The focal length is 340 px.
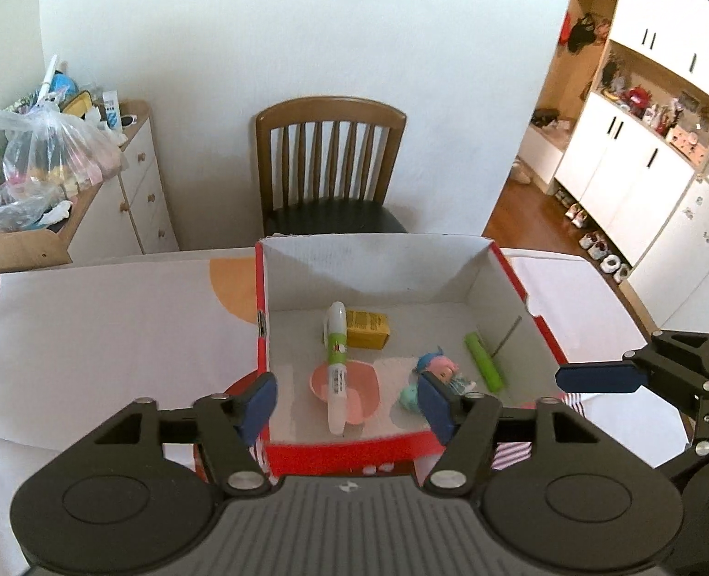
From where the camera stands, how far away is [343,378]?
31.1 centimetres

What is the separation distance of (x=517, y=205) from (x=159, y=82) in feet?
7.453

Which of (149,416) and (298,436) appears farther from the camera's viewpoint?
(298,436)

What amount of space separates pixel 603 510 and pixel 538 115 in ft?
10.402

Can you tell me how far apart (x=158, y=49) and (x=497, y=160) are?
1203mm

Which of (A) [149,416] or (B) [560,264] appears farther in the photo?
(B) [560,264]

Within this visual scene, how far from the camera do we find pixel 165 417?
8.3cm

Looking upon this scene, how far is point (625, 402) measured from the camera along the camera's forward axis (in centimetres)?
37.7

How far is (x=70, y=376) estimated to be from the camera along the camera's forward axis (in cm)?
29.4

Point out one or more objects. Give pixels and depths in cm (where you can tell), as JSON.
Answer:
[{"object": "red cardboard box", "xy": [351, 450], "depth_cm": 21.8}, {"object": "wooden chair", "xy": [331, 164], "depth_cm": 106.2}, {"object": "small doll", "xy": [440, 369]}, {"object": "pink bowl", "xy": [364, 395], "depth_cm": 34.0}, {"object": "green stick", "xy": [484, 363], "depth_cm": 37.8}, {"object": "white-and-green tube", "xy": [336, 357], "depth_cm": 32.5}]

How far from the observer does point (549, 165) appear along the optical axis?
90.72 inches

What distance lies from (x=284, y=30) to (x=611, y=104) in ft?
7.076

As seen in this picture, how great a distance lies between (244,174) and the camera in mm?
1023

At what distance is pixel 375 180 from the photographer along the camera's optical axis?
1124 millimetres

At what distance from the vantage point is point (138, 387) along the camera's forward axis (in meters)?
0.309

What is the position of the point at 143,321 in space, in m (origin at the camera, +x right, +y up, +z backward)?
(-0.257, -0.039, -0.363)

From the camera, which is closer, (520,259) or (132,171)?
(520,259)

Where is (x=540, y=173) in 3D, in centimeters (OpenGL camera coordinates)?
(152.4, 94.7, -242.3)
